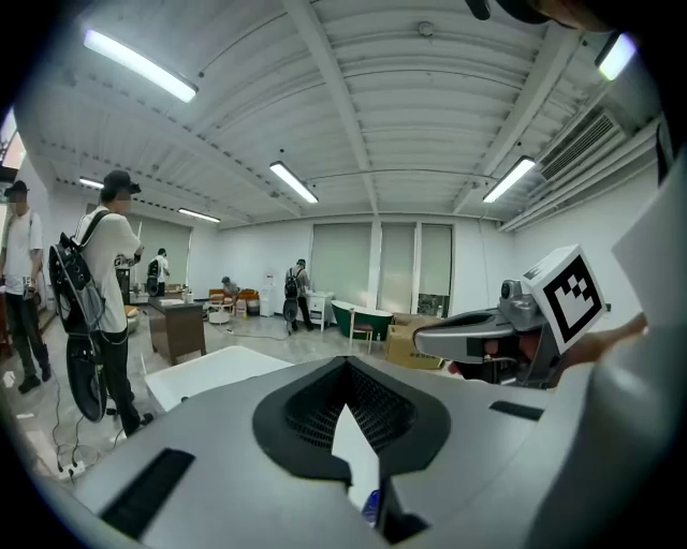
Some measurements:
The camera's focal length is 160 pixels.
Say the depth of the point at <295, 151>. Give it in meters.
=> 1.97m.
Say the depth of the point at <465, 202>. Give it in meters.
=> 2.46m.
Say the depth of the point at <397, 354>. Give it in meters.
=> 2.11m.
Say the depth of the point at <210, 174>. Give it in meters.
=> 2.23m.
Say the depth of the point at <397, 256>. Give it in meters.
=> 3.71m.
